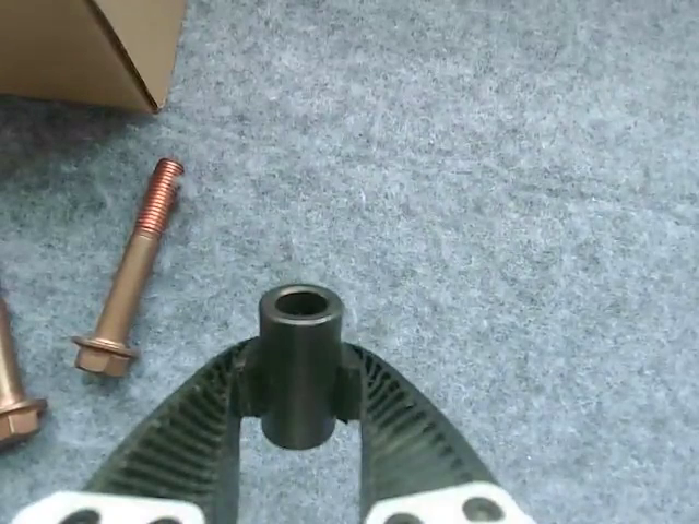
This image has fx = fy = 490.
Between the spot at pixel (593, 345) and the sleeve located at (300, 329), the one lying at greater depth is the spot at pixel (593, 345).
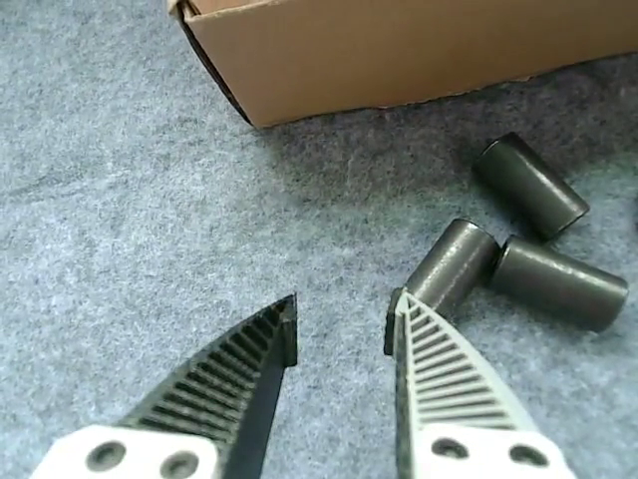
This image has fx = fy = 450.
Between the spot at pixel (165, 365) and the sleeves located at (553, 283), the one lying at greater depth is the spot at pixel (165, 365).
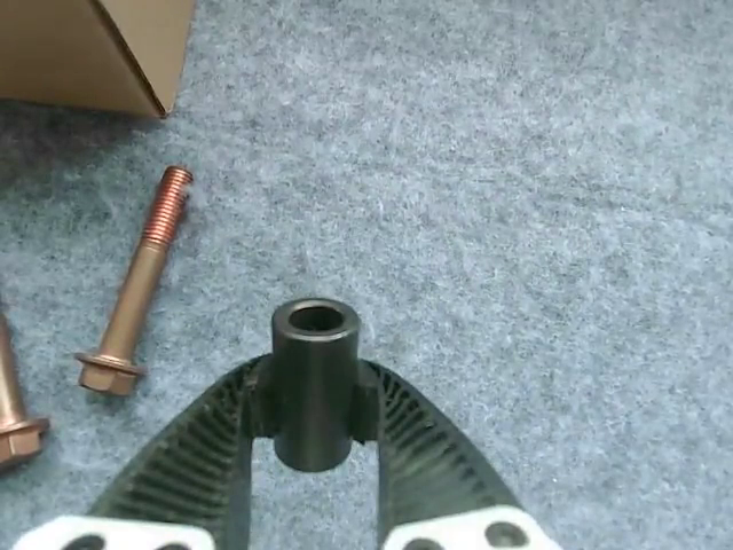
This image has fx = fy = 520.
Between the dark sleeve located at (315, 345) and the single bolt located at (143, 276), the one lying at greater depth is the single bolt.
